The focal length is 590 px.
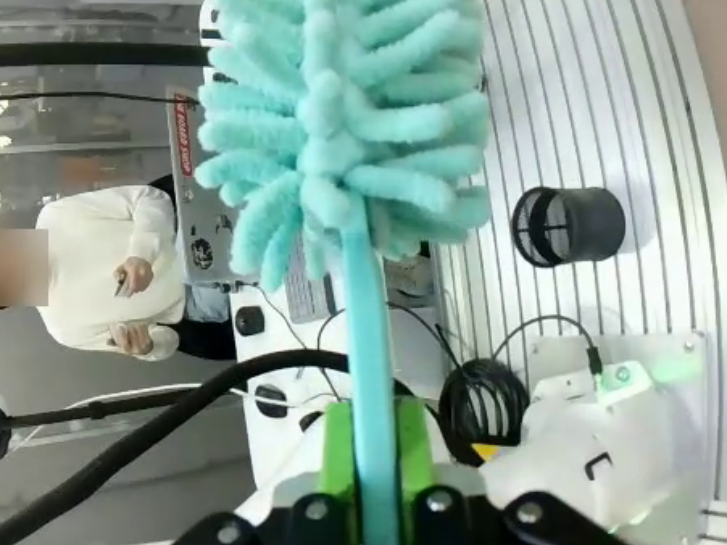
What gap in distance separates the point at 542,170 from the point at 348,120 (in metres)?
0.563

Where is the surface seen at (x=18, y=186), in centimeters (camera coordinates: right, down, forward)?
(-142.1, -36.5, 212.2)

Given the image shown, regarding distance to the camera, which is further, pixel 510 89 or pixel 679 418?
pixel 510 89

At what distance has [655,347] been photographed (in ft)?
1.708

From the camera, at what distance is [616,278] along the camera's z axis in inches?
22.37

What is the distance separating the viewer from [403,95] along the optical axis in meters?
0.123

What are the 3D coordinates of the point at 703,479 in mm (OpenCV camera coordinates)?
(331, 194, 473)

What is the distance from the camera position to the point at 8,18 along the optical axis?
2206 millimetres

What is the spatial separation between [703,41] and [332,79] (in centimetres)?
36.2

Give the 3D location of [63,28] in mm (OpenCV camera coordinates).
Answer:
(-1383, -1165, 2341)

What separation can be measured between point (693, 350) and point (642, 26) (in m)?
0.315

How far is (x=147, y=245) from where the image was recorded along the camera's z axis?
150.6 cm

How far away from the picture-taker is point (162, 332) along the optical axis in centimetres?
160.2

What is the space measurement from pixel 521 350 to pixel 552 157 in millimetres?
224

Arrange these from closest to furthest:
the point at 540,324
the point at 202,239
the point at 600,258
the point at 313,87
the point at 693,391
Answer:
the point at 313,87, the point at 693,391, the point at 600,258, the point at 540,324, the point at 202,239

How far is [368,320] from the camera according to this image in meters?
0.128

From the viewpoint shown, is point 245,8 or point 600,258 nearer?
point 245,8

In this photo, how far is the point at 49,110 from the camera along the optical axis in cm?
221.9

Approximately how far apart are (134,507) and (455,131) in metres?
2.534

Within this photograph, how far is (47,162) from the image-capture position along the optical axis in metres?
2.185

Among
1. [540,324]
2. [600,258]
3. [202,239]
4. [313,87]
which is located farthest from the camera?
[202,239]

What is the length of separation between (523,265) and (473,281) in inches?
3.44
